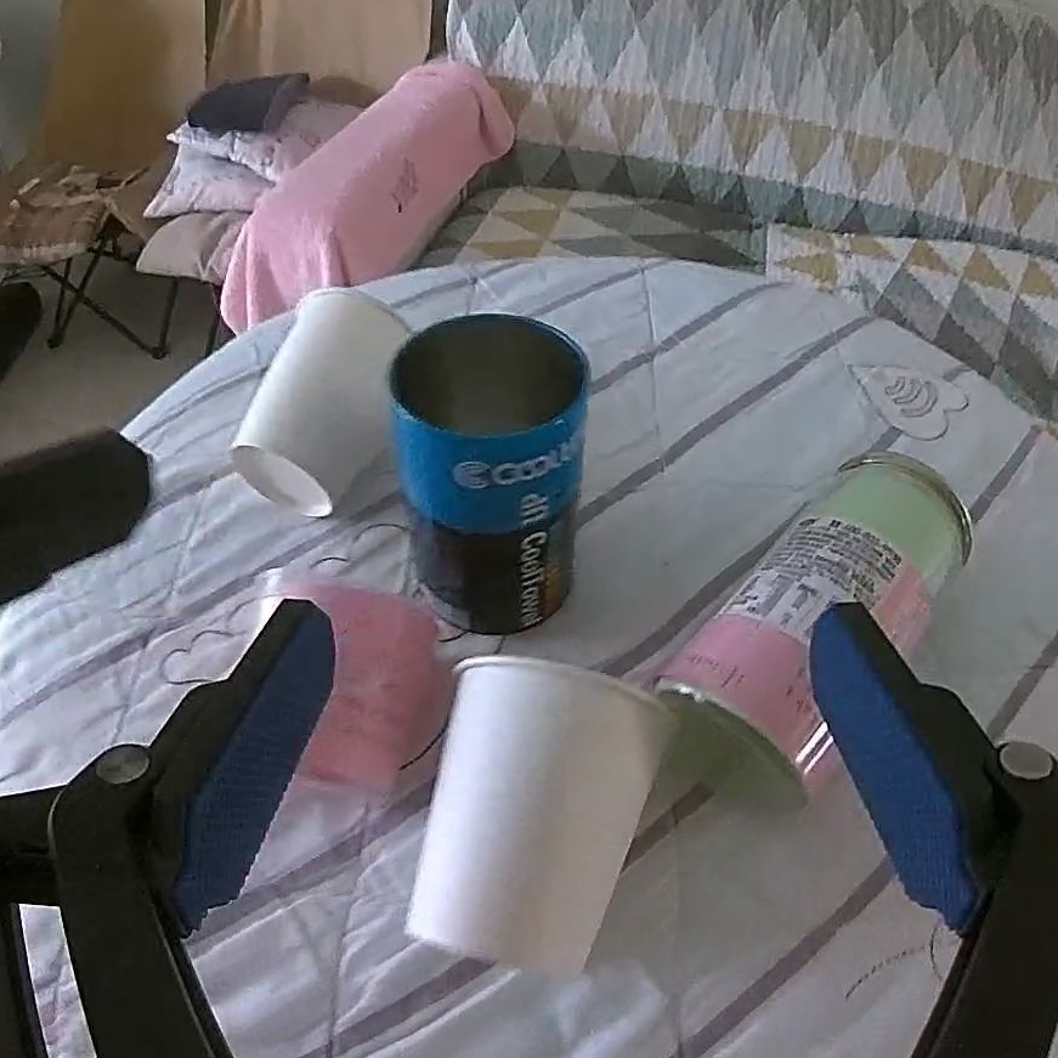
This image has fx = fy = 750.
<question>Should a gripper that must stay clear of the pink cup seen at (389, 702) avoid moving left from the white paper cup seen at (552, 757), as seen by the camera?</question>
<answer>yes</answer>
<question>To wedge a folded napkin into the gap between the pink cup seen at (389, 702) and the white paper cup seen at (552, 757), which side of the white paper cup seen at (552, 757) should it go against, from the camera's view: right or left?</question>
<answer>left</answer>
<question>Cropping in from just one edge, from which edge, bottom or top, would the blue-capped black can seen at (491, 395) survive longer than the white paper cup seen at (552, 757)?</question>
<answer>bottom</answer>
